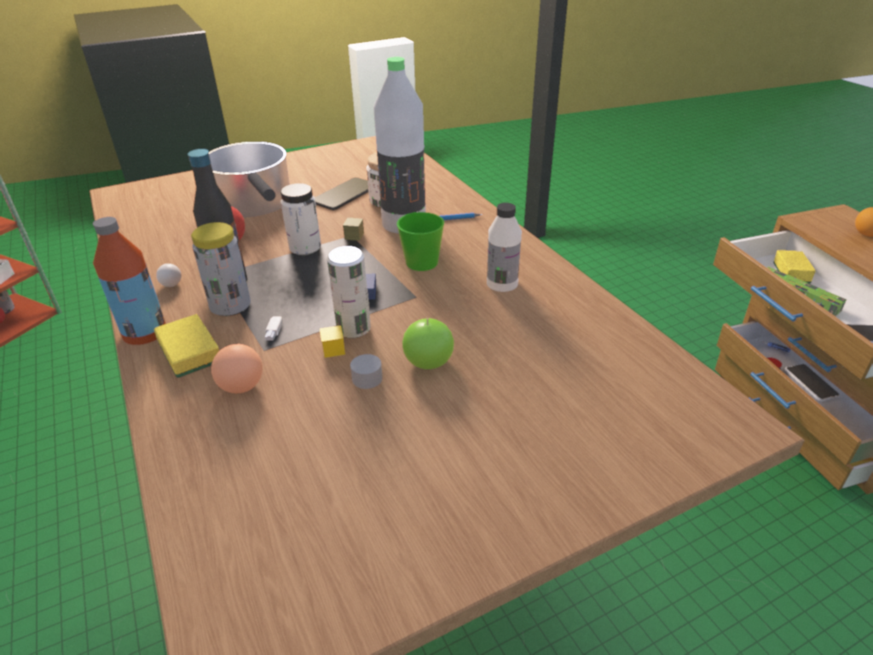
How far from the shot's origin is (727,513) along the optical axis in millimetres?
1631

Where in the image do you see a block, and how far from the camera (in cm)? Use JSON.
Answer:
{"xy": [332, 341], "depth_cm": 92.7}

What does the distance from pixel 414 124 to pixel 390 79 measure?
0.277 feet

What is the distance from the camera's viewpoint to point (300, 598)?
2.093 feet

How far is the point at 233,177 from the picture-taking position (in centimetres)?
125.6

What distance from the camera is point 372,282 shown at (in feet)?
3.480

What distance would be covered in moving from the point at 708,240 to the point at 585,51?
175.7cm

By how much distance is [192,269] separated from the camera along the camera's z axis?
114.9cm

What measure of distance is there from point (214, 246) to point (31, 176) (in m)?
3.102

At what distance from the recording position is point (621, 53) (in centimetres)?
398.4

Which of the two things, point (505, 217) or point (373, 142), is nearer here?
point (505, 217)

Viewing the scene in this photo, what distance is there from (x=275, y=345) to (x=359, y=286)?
0.163 meters

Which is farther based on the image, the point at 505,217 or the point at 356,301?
the point at 505,217

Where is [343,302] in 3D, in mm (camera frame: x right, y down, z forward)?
(-136, -37, 933)

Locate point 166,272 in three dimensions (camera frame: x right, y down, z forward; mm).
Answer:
(-454, -92, 1075)

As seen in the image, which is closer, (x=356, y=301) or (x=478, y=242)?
(x=356, y=301)

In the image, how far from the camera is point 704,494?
74.5 cm

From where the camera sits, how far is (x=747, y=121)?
393.5 centimetres
